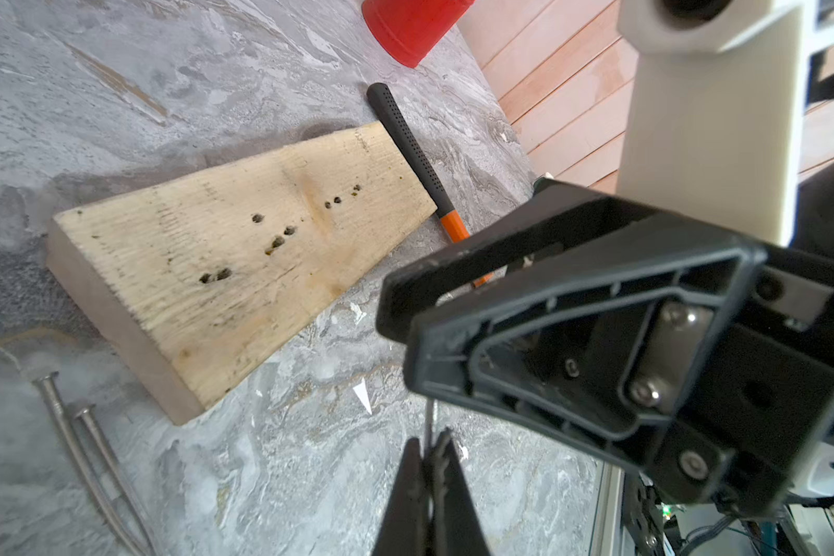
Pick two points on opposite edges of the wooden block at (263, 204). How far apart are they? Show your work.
Actual size ≈ 17.4 cm
Endpoints: (103, 335), (360, 126)
Apparent size = √((360 − 103)² + (335 − 126)²) = 331 px
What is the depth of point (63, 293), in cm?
13.7
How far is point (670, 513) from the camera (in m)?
0.448
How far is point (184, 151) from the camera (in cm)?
19.3
